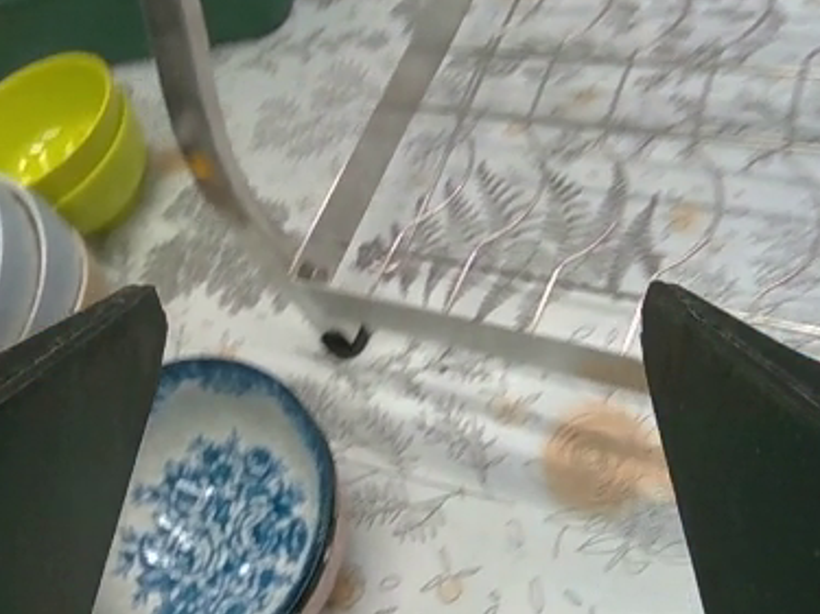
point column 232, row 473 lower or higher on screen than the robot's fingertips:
lower
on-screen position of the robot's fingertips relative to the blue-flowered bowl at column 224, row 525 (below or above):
above
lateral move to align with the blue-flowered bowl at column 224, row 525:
left by 7.5 centimeters
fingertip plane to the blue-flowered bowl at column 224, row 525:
4.2 centimeters
